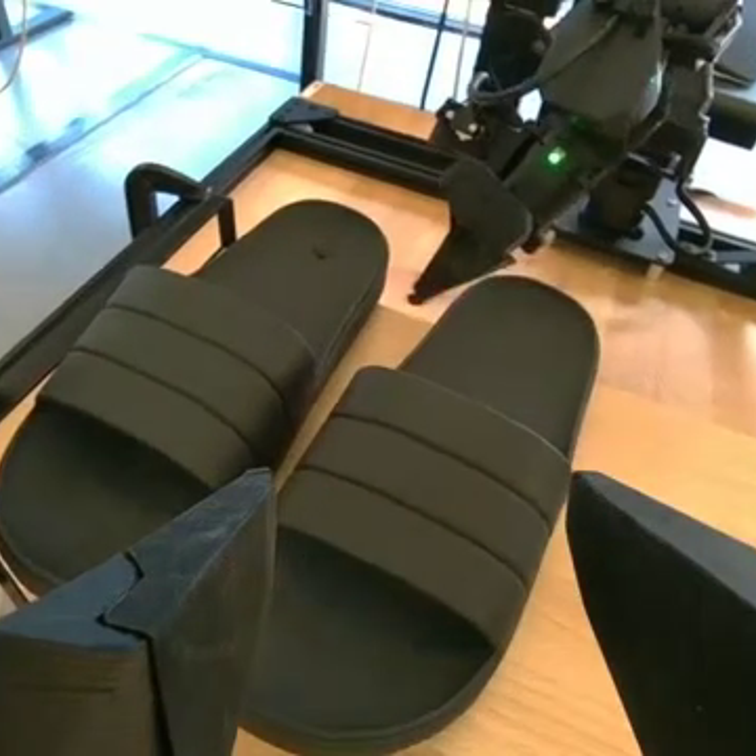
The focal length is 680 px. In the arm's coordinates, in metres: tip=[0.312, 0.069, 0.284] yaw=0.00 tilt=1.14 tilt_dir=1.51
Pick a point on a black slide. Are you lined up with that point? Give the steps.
Black slide: at (425, 492)
Going straight down, the gripper lands: below the picture
Offset right in the picture ≈ 0.029 m
Offset up in the picture ≈ 0.071 m
Picture right, in the arm's axes = (cos(yaw), sin(yaw)) = (cos(0.00), sin(0.00)) = (1.000, 0.000)
Picture up, in the arm's axes = (-sin(yaw), cos(yaw)) = (0.000, 1.000)
Move = offset right × picture right + offset up × picture up = 0.029 × (1.000, 0.000) + 0.071 × (0.000, 1.000) = (0.029, 0.071) m
Target = tip + move = (0.312, 0.069) + (0.029, 0.071) = (0.341, 0.140) m
Distance to move = √(0.029² + 0.071²) = 0.077 m
Lined up (within 0.02 m)? 0.077 ≥ 0.02, so no
